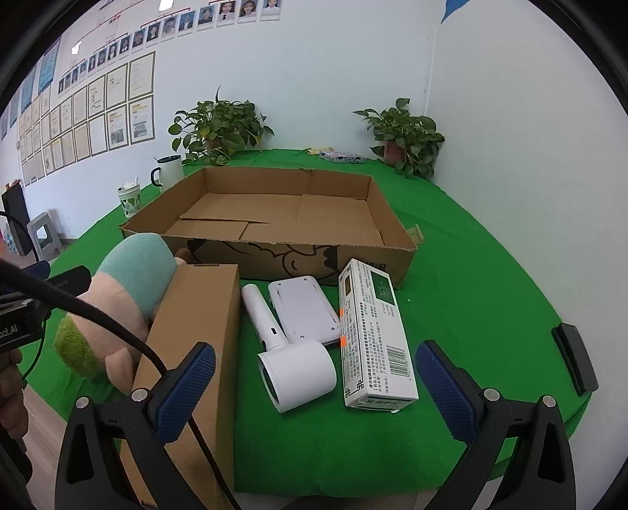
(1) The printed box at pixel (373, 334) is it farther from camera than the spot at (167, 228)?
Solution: no
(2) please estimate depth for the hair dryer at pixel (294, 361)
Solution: 20.1 centimeters
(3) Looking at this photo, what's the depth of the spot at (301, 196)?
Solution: 64.2 centimeters
